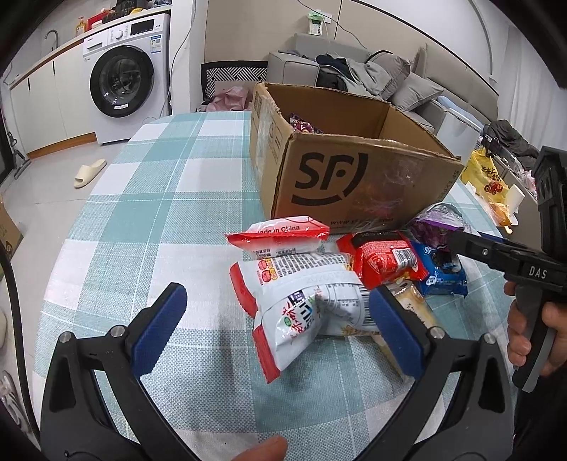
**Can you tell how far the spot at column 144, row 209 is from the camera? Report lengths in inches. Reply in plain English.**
The distance from the camera to the spot at column 144, row 209 is 9.5 inches.

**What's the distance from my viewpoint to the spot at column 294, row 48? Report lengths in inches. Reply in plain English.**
In camera coordinates, the spot at column 294, row 48 has a depth of 68.7 inches.

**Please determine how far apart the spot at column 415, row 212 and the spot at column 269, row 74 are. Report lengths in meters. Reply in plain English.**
The spot at column 415, row 212 and the spot at column 269, row 74 sit about 1.907 meters from each other.

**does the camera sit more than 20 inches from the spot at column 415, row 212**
No

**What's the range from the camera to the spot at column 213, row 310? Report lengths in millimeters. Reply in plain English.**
The camera sees the spot at column 213, row 310 at a depth of 173 millimeters.

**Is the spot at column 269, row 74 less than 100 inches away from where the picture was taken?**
Yes

